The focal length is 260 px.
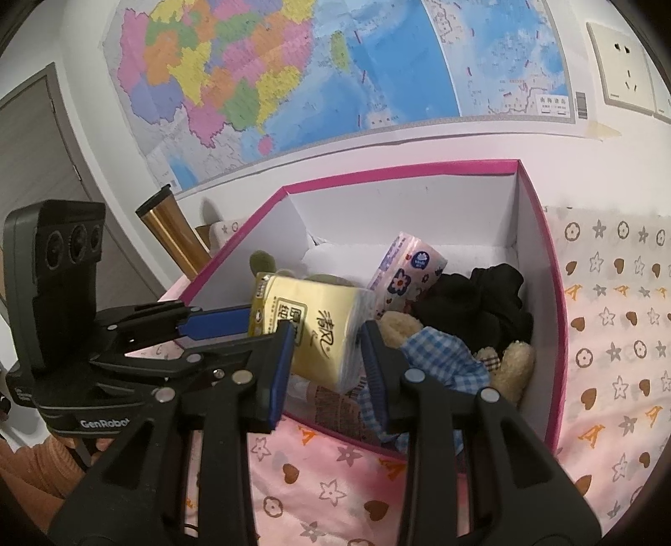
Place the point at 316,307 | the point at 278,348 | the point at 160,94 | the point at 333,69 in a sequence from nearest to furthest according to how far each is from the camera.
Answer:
1. the point at 278,348
2. the point at 316,307
3. the point at 333,69
4. the point at 160,94

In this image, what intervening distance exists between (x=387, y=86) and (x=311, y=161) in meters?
0.153

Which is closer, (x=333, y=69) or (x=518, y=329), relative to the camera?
(x=518, y=329)

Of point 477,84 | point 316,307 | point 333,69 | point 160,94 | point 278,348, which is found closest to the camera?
point 278,348

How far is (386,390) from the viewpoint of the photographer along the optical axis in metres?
0.073

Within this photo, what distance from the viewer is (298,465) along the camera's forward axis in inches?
6.36

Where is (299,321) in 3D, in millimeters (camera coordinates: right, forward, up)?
(-14, 131, -30)

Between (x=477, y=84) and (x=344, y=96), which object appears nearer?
(x=477, y=84)

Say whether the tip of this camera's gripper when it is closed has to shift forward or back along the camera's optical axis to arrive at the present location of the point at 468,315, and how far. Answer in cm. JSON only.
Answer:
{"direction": "forward", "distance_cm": 2.3}

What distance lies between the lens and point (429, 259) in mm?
196

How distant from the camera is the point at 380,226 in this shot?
30.9 cm

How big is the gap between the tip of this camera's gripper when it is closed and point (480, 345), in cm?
9.8

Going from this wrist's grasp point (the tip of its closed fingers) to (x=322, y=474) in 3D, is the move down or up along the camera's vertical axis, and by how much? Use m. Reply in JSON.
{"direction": "down", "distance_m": 0.125}

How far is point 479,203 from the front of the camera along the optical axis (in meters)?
0.222

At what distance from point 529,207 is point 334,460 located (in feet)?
0.810

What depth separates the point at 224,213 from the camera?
0.542 metres

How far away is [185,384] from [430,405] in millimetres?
92

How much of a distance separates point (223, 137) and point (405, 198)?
0.322 m

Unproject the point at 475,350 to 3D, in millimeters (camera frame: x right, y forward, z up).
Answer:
(94, 136, -54)

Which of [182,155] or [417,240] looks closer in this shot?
[417,240]

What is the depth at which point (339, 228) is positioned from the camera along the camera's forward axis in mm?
346

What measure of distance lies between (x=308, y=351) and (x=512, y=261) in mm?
231

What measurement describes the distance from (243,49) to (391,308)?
368 millimetres

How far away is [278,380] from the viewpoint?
0.078 m

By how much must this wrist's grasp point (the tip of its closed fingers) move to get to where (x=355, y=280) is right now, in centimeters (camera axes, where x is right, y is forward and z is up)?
(3.4, 17.3, 1.7)

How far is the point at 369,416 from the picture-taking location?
0.422 feet

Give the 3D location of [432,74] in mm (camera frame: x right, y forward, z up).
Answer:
(105, 187, 186)
